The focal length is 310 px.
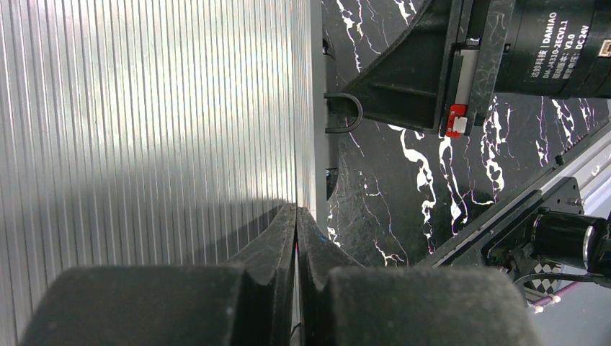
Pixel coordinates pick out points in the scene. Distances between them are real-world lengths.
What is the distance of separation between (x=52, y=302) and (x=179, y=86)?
10.9 centimetres

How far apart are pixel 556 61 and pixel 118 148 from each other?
0.203m

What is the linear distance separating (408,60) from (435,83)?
0.021 meters

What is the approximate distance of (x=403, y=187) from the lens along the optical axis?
1.005 feet

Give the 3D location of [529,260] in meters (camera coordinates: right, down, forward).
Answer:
(0.286, 0.105, 0.382)

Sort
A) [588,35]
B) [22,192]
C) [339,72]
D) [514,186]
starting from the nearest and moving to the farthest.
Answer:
[22,192] → [588,35] → [339,72] → [514,186]

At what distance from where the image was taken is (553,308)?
426 millimetres

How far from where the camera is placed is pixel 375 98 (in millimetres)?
204

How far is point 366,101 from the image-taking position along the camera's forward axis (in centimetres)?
20.8

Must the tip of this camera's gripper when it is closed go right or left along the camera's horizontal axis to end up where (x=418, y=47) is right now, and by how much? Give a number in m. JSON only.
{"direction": "right", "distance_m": 0.070}

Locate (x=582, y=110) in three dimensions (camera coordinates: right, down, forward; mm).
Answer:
(399, -92, 434)

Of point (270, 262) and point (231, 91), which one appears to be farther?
point (231, 91)

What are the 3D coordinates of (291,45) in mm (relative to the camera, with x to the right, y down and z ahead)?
(-4, -61, 145)

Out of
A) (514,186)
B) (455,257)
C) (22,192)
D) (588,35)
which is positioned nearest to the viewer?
(22,192)

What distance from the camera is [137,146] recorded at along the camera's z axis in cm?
12.2

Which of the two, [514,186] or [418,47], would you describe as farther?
[514,186]

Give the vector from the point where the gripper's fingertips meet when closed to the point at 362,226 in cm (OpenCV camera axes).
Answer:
(6.1, 2.9, 13.9)

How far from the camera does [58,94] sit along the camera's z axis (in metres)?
0.110

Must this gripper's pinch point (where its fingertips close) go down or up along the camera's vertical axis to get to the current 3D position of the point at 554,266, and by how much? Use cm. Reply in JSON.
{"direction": "down", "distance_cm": 9.7}

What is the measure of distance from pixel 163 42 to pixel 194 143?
4.1 centimetres

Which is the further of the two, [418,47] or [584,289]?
[584,289]

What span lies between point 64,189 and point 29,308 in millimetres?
44

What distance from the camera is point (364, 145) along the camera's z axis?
285mm

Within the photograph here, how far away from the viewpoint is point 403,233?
310 millimetres

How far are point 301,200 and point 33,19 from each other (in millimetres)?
122

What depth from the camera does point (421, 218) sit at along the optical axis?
31.9 cm

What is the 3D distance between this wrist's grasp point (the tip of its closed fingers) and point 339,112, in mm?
110
